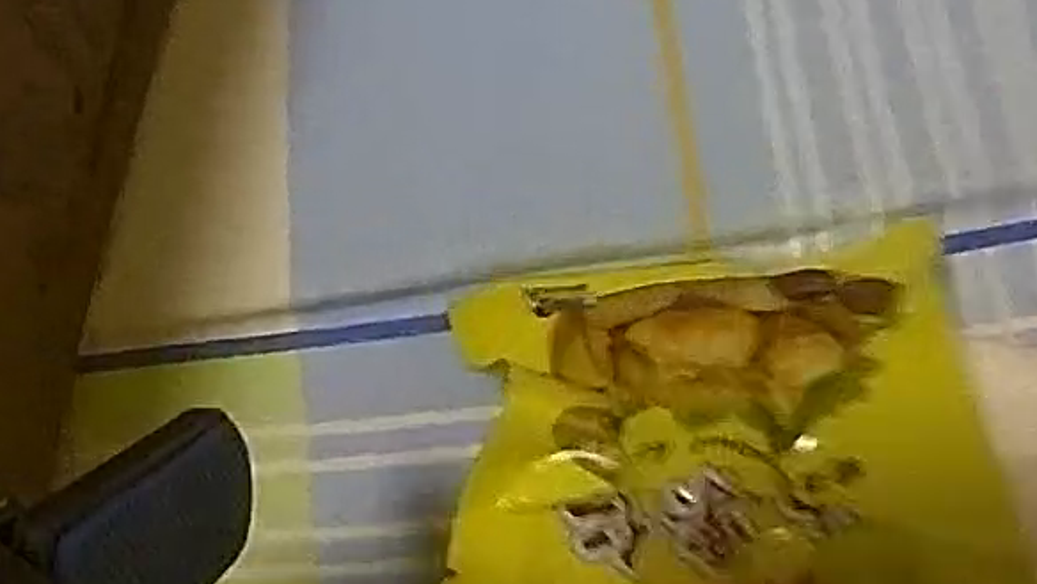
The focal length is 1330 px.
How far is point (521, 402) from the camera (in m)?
0.187
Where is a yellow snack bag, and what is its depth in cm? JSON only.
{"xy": [732, 535], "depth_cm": 16.5}
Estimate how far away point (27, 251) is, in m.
0.190
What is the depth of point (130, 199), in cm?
22.4
